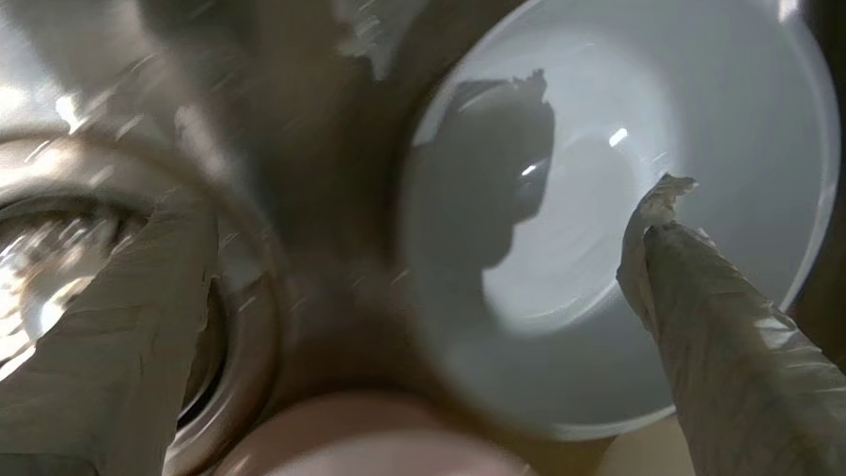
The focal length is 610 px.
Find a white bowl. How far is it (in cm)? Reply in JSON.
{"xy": [646, 76], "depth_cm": 18.7}
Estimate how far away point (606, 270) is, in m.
0.210
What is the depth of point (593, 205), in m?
0.198
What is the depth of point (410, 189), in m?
0.180
